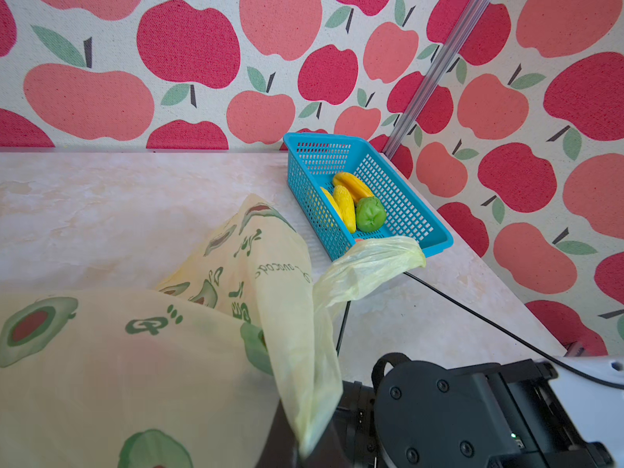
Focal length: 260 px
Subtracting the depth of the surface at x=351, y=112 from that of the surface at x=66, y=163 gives -36 centimetres.
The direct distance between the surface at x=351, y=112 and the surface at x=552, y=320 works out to 74 centimetres.
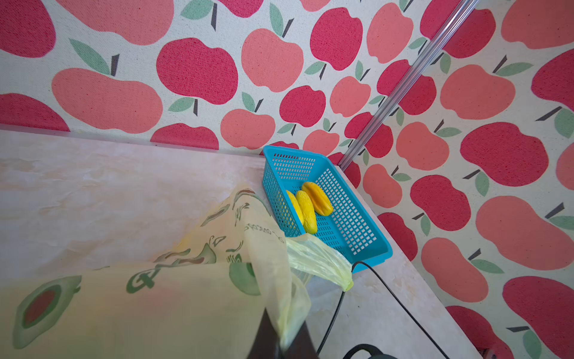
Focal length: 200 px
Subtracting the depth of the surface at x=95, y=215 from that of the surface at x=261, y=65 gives 19 centimetres.
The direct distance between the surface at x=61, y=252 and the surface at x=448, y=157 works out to 95 centimetres.
